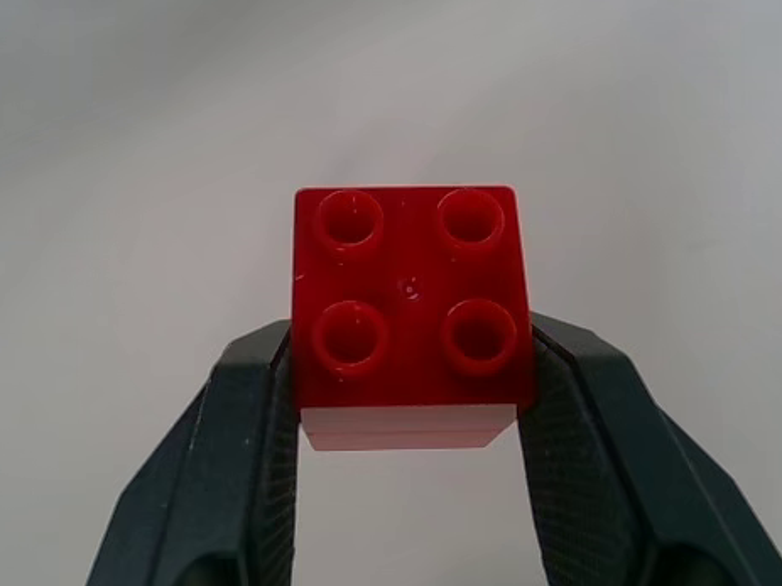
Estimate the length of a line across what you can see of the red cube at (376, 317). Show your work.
Actual span: about 3.1 cm
Edge pixels: (292, 319), (529, 314)
Span in the image = sqrt((529 - 292)^2 + (319 - 314)^2) = 237 px
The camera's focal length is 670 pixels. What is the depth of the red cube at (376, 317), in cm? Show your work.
Depth = focal length * actual span / span in the image = 670 * 3.1 / 237 = 8.8 cm
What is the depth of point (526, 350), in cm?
8.6
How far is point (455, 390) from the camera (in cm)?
8.4
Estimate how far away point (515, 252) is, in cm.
9.1
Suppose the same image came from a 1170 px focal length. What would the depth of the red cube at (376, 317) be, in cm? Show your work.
Depth = focal length * actual span / span in the image = 1170 * 3.1 / 237 = 15.3 cm
